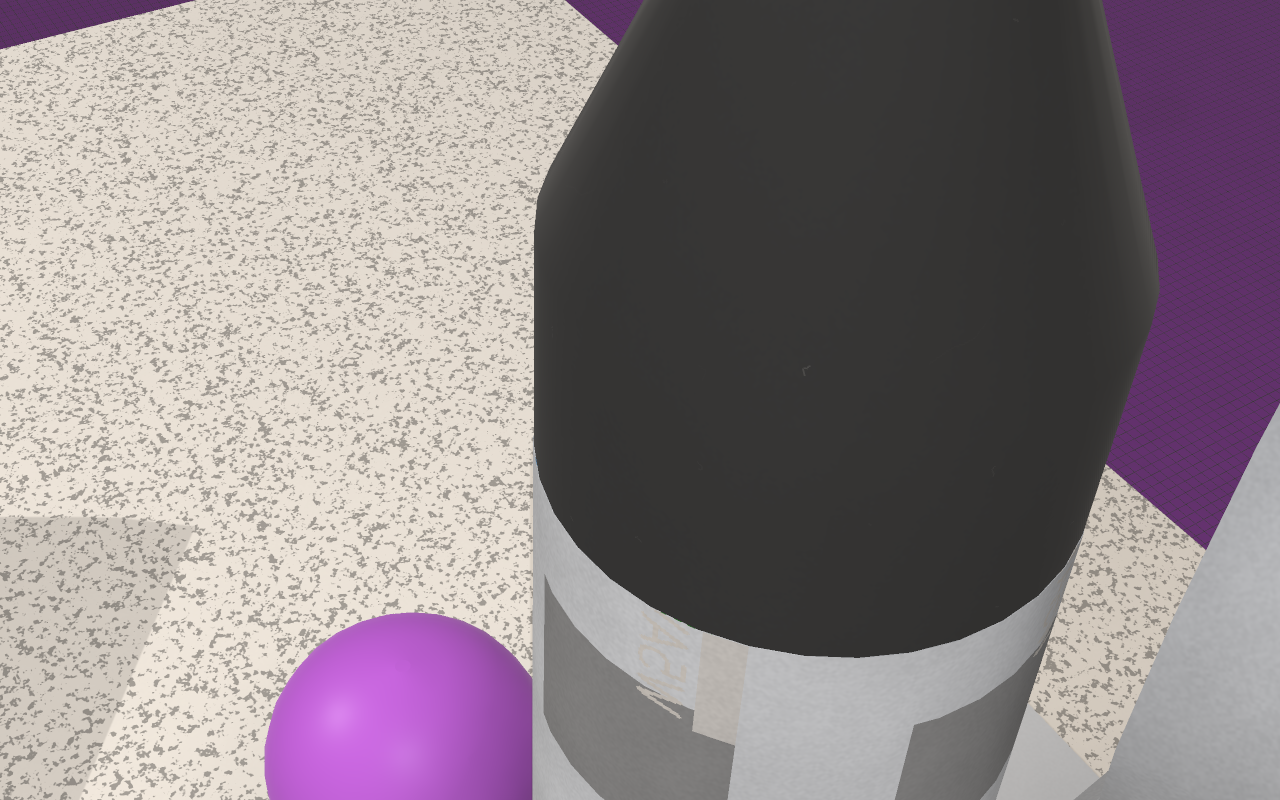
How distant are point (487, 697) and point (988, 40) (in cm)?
18.8

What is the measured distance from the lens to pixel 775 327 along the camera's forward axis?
0.174 m

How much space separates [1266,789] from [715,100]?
4.43 inches

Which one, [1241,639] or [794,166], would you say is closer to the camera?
[794,166]

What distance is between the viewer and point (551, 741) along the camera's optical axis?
0.250 meters

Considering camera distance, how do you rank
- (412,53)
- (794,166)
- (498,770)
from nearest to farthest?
(794,166), (498,770), (412,53)

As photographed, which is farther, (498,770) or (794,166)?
(498,770)

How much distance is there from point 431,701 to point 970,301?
0.553 ft

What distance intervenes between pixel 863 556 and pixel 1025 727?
209 mm

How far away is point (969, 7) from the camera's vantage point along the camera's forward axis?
16.3cm

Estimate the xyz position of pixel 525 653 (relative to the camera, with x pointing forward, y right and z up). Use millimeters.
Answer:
(390, -27, -59)

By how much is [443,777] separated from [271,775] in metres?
0.037

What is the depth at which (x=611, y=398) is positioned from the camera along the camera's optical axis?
189 mm

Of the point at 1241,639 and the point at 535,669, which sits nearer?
the point at 1241,639

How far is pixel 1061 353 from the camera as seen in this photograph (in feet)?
0.590

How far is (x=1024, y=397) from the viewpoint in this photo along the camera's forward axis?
7.05 inches

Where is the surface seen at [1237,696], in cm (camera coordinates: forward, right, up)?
(20.6, 7.4, -3.7)

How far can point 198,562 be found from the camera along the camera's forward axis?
0.406m

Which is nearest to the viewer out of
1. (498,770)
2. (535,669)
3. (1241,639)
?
(1241,639)

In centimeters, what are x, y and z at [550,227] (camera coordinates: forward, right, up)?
(19.6, -1.1, 2.0)

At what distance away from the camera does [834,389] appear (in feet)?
0.575

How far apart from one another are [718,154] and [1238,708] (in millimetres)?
98

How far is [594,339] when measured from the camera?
187mm
